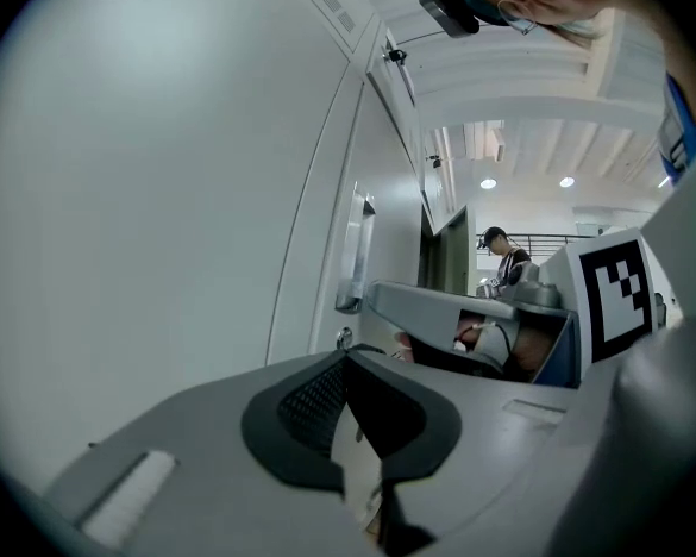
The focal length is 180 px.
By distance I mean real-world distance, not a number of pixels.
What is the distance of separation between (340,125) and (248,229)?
4.80 inches

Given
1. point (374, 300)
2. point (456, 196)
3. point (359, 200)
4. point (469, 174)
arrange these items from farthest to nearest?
point (456, 196)
point (469, 174)
point (359, 200)
point (374, 300)

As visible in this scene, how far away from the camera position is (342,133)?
124 mm

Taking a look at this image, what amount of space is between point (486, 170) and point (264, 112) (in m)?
6.277

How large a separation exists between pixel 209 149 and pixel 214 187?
0.056 feet

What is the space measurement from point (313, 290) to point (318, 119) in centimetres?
12.2

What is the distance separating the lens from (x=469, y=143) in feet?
10.821

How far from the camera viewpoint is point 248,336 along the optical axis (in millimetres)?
80

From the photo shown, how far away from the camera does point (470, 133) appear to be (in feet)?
10.024

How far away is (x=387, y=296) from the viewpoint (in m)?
0.124

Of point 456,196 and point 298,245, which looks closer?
point 298,245

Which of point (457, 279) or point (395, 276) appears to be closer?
point (395, 276)

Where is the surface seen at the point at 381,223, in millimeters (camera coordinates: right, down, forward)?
(38, -63, 195)

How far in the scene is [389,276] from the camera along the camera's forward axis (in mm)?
227

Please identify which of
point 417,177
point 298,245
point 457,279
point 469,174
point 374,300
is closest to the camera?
point 298,245

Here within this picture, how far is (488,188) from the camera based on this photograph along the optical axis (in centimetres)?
436.7

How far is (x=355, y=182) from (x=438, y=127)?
181.3 cm

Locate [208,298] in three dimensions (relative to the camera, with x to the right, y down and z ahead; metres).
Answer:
(-0.057, 0.009, 0.063)

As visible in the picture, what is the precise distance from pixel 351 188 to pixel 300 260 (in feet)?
0.264

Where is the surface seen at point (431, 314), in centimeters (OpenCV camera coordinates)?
(4.9, 2.2, 10.0)

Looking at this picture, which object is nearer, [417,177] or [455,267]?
[417,177]

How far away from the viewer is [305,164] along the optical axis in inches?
3.84

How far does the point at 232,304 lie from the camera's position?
0.237 feet
